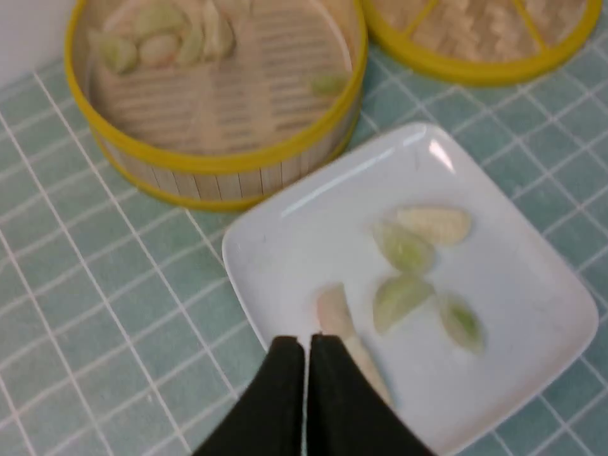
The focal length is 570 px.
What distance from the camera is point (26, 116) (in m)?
0.53

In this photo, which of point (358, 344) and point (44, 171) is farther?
point (44, 171)

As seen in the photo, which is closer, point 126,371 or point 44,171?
point 126,371

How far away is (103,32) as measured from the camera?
51.0 cm

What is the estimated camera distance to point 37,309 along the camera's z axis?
455 millimetres

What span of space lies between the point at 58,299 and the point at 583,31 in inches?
21.23

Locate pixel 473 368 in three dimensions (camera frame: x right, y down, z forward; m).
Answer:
(0.126, 0.105, 0.429)

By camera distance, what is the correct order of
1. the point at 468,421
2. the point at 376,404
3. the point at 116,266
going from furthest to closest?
the point at 116,266, the point at 468,421, the point at 376,404

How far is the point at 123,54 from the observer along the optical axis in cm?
50.1

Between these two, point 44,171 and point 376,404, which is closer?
point 376,404

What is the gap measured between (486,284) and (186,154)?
26.1cm

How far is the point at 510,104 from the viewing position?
0.54 meters

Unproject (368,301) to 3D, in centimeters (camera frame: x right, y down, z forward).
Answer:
(5.1, 5.8, 45.2)

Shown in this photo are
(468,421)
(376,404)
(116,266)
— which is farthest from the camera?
(116,266)

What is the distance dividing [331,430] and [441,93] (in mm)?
504

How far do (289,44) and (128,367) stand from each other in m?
0.31

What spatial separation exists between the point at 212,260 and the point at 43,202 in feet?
0.53

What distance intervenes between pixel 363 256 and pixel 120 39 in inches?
11.27

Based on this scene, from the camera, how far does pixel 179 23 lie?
50.6 cm

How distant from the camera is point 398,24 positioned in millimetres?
552

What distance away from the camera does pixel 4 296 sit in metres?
0.46

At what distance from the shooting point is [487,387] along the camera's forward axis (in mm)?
423

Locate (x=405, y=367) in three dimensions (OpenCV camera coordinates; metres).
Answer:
(0.076, 0.104, 0.427)
